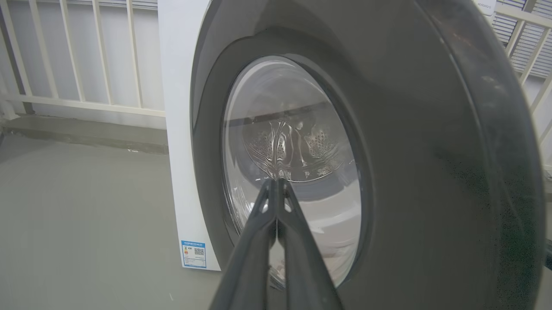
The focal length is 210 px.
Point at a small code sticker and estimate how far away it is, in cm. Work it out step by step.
Position in the image: (192, 248)
Edges: (183, 254), (205, 254)
Span in pixels = 205 - 183 = 22 px
Real span ≈ 6.7 cm
Depth = focal length × real span / span in pixels = 210 × 6.7 / 22 = 64.0 cm
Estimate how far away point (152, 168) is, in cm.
109.2
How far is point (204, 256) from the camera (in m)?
0.626
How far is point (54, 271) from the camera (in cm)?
57.9
